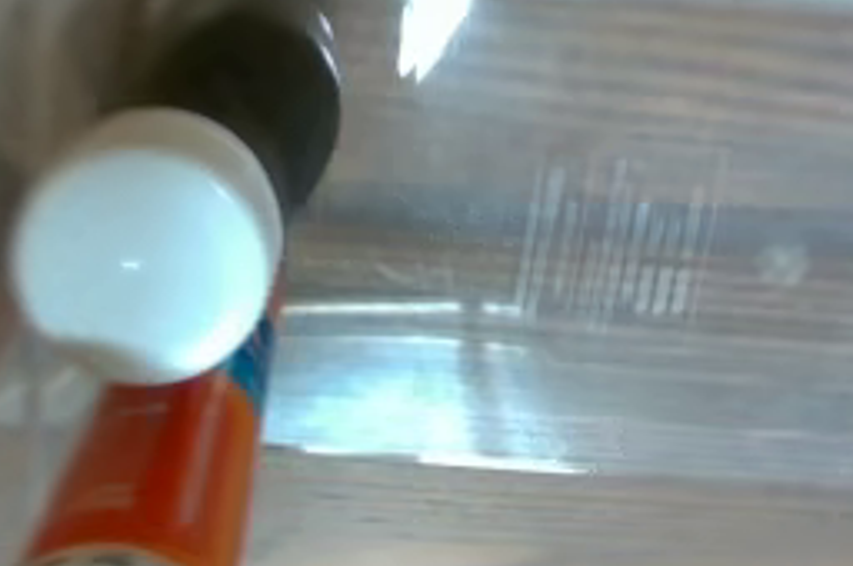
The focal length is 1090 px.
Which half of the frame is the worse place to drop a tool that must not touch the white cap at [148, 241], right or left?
left
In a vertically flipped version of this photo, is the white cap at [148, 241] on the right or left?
left
